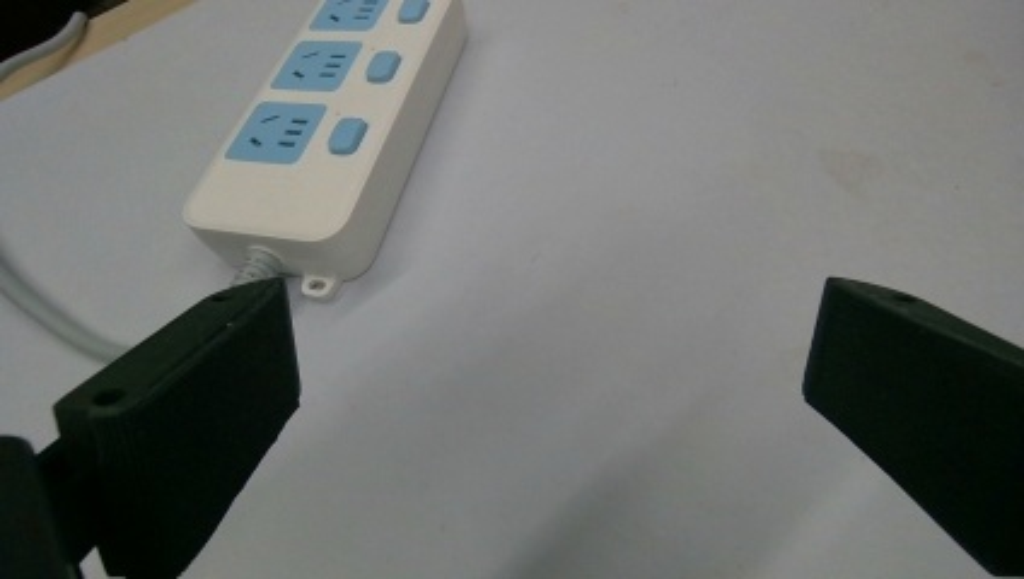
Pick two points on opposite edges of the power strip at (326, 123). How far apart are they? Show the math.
Real size ≈ 7.4 cm
Endpoints: (259, 95), (414, 161)
Size in the image = √((414 - 259)² + (161 - 95)²) = 168 px
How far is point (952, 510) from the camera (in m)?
0.07
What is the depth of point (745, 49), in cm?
24.7
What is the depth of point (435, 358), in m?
0.18
